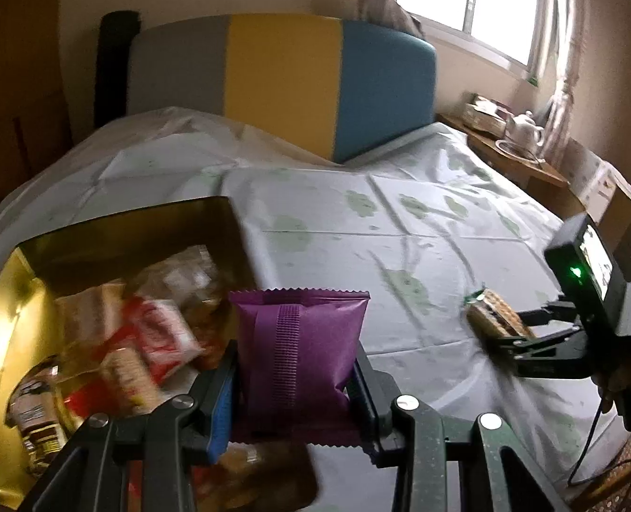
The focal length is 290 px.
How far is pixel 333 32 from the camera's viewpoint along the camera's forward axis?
762 millimetres

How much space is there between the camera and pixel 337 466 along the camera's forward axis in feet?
0.51

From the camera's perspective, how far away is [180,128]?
0.69 meters

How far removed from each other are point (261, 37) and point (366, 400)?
103.0 centimetres

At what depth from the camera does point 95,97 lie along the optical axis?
0.78 m

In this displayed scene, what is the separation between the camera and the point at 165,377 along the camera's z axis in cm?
16.5

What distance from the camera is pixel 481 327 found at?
0.27 meters

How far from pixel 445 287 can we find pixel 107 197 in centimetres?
49.3

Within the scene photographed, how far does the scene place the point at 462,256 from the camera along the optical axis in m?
0.37

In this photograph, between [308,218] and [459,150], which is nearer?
[308,218]

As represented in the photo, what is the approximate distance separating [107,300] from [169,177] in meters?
0.28

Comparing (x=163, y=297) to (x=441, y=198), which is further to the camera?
(x=441, y=198)

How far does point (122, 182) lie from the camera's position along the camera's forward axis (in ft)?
1.30

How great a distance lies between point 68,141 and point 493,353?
5.588 ft

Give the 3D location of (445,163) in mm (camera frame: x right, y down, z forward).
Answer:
(412, -291, 816)

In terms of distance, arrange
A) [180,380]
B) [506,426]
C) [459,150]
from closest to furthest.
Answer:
[506,426] → [180,380] → [459,150]

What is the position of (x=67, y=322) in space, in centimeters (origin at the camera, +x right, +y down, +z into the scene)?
(-20.8, 5.4, 17.3)

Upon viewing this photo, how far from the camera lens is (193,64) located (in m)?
0.75

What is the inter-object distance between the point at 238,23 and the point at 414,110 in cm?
68.9

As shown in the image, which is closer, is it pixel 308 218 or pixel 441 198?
pixel 308 218

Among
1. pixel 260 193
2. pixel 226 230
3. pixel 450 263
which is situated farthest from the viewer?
pixel 260 193

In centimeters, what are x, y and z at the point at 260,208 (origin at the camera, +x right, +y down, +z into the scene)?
(-7.1, -6.2, 37.2)

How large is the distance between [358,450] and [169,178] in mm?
443
